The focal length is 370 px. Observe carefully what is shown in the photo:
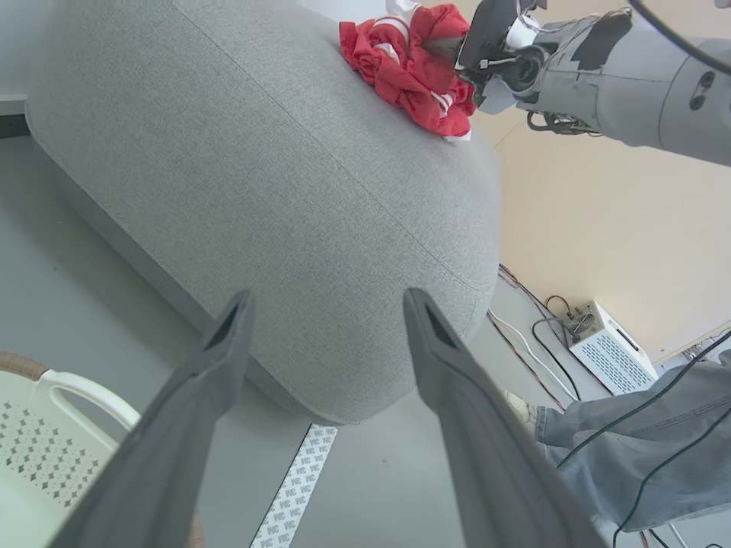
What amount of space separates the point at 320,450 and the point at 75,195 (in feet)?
1.431

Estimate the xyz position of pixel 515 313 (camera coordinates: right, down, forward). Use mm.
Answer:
(507, 135, 1333)

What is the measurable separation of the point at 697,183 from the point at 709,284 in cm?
38.2

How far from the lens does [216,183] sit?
31.7 cm

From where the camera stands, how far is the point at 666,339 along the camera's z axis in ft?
5.062

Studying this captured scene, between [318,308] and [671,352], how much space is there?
1.767 metres

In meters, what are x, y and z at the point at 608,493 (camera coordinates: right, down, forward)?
(0.379, 0.344, 0.612)

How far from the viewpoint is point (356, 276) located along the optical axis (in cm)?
32.3

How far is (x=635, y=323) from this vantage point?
154.8 cm

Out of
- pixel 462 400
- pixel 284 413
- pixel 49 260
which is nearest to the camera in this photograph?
pixel 462 400

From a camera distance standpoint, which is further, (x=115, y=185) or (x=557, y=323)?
(x=557, y=323)

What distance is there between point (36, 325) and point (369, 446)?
44.5 centimetres

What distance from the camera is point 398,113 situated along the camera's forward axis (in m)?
0.420

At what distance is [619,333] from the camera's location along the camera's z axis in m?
1.439

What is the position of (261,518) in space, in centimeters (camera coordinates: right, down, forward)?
(-10.9, 25.9, 38.2)

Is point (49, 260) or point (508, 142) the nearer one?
point (49, 260)

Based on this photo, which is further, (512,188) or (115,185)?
(512,188)

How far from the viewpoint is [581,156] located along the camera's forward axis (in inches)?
52.72

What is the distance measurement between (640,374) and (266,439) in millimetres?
1437

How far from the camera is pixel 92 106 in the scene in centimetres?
31.7

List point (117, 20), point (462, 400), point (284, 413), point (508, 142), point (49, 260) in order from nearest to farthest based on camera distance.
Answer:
1. point (462, 400)
2. point (117, 20)
3. point (49, 260)
4. point (284, 413)
5. point (508, 142)

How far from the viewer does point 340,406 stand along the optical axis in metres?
0.386

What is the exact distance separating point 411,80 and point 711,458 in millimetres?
636
